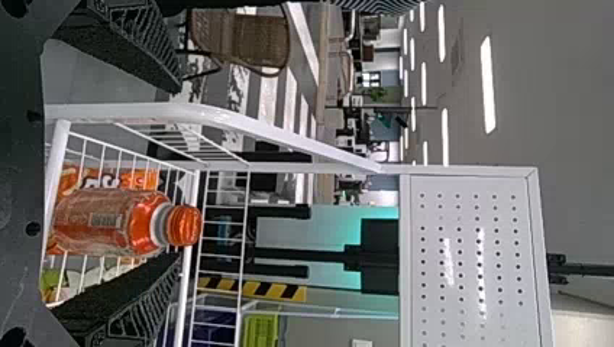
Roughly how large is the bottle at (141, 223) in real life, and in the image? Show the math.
Actual size ≈ 13.3 cm
Edges: (54, 219), (201, 227)
Size in the image = √((201 − 54)² + (227 − 219)²) = 147 px
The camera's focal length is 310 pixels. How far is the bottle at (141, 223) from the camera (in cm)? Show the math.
Depth = focal length × actual size ÷ size in the image = 310 × 13.3 ÷ 147 = 28.0 cm
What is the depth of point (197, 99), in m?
2.20
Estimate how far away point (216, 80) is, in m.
2.51
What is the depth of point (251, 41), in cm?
175.6
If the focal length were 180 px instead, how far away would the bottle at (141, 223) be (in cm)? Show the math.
Depth = focal length × actual size ÷ size in the image = 180 × 13.3 ÷ 147 = 16.3 cm
